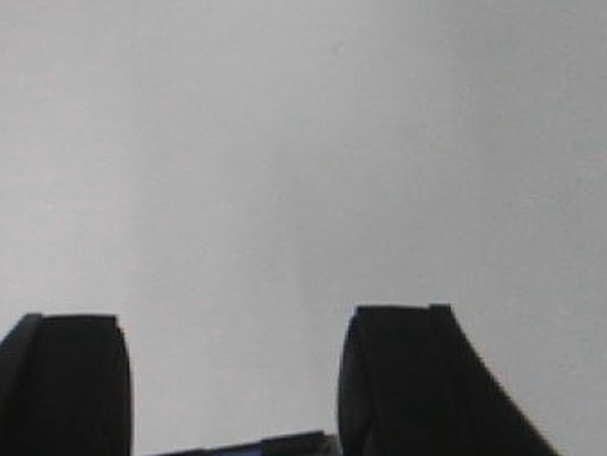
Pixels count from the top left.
estimated depth of the surface at (x=561, y=153)	25.3 cm.
depth at the surface at (x=453, y=232)	24.2 cm.
the surface at (x=202, y=320) range from camera	22.8 cm.
the surface at (x=527, y=410) depth from viewpoint	22.6 cm.
the surface at (x=202, y=320) → the surface at (x=151, y=230) length	2.8 cm.
